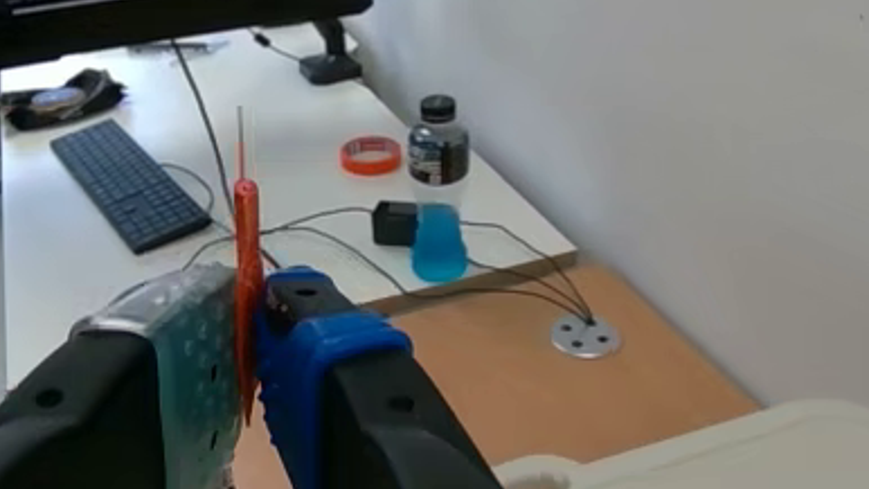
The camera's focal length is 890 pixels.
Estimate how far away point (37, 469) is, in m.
0.079
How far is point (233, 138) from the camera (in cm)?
142.1
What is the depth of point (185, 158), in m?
1.369
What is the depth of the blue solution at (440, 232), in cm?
108.2
